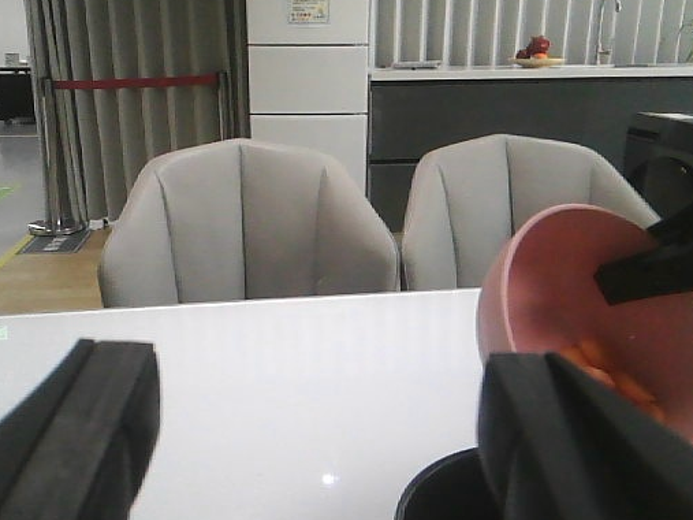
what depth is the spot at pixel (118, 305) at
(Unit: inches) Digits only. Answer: 40.3
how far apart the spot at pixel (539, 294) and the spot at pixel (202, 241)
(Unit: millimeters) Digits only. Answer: 839
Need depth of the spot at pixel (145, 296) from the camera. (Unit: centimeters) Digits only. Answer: 105.7
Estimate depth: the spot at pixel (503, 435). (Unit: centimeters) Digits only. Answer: 10.0
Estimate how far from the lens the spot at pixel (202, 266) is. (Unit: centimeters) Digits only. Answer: 114.3
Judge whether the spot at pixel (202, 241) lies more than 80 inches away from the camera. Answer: No.
